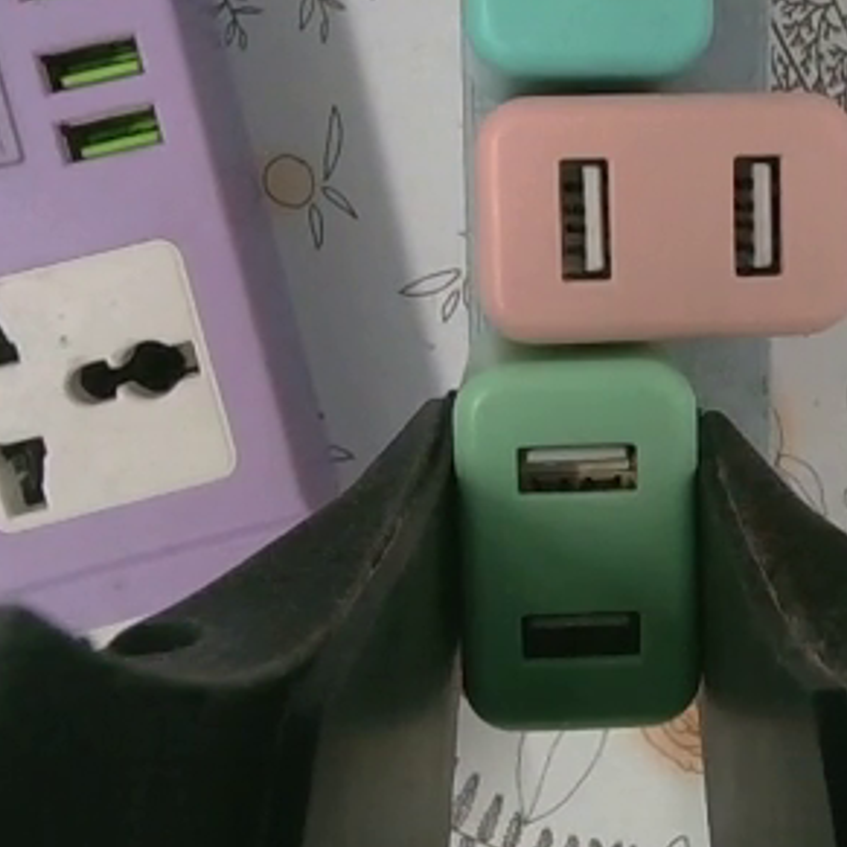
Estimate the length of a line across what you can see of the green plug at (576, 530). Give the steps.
Actual size ≈ 3.9 cm
Endpoints: (575, 356), (579, 725)
Size in pixels = √((579 − 575)² + (725 − 356)²) = 369 px
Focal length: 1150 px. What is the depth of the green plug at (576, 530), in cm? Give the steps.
Depth = focal length × actual size / size in pixels = 1150 × 3.9 / 369 = 12.2 cm
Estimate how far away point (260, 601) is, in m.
0.083
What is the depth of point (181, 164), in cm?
15.3
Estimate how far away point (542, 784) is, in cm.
19.8
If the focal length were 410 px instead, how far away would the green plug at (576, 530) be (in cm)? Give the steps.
Depth = focal length × actual size / size in pixels = 410 × 3.9 / 369 = 4.3 cm
